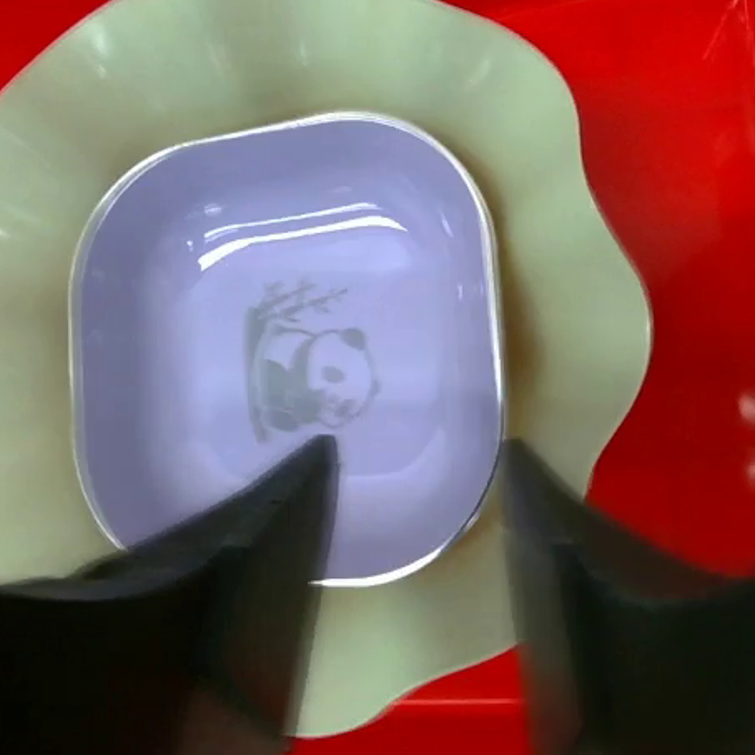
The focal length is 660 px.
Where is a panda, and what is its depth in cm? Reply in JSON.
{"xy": [315, 376], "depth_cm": 21.9}
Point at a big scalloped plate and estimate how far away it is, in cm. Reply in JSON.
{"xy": [203, 55], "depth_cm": 19.6}
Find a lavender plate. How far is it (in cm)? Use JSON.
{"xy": [285, 280], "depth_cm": 22.2}
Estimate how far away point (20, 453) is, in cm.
20.8
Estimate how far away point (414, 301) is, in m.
0.211
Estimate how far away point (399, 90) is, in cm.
18.8
